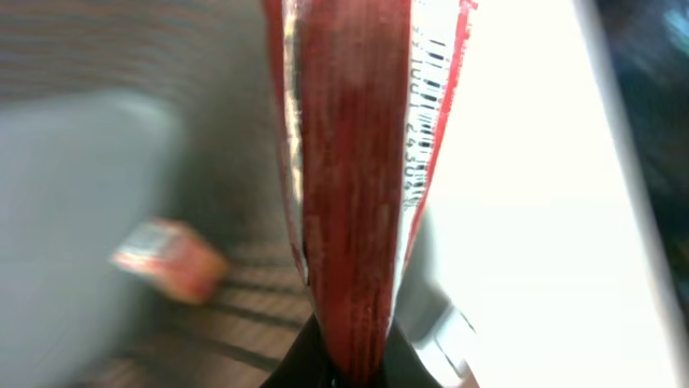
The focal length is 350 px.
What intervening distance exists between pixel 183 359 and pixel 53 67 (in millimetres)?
256

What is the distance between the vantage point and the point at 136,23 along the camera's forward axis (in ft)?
0.934

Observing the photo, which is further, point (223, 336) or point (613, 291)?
point (613, 291)

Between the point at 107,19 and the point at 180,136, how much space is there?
13.3 centimetres

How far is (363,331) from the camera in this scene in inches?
2.54

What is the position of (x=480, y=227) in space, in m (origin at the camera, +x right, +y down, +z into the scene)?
(0.229, 0.056, 0.598)

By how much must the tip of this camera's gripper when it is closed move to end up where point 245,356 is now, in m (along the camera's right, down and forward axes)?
(-0.076, 0.089, 0.170)

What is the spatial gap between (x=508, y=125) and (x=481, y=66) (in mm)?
95

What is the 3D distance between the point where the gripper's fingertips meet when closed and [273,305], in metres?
0.237

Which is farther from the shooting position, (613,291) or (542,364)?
(542,364)

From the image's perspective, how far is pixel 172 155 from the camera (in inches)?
14.78

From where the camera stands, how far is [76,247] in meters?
0.304

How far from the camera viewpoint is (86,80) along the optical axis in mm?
305

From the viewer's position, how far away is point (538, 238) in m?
0.560

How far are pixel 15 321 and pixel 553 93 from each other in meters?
0.621

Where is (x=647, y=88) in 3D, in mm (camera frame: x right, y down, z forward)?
(378, -133, 435)

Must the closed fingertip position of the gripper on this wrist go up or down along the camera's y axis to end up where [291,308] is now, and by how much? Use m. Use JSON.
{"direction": "down", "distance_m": 0.064}

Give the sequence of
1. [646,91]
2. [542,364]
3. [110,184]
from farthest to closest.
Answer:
[542,364], [646,91], [110,184]

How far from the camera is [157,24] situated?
0.970 ft

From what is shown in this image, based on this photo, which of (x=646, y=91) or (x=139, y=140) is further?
(x=646, y=91)

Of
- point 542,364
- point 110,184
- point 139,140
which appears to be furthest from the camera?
point 542,364

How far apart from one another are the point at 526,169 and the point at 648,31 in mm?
211

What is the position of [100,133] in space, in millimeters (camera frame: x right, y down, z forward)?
(-236, -59, 332)

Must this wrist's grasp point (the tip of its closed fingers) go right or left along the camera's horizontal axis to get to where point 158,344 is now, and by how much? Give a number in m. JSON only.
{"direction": "left", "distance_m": 0.169}

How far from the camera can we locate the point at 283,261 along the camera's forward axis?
0.367 m

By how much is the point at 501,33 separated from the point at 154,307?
0.531m

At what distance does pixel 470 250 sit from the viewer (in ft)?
2.043
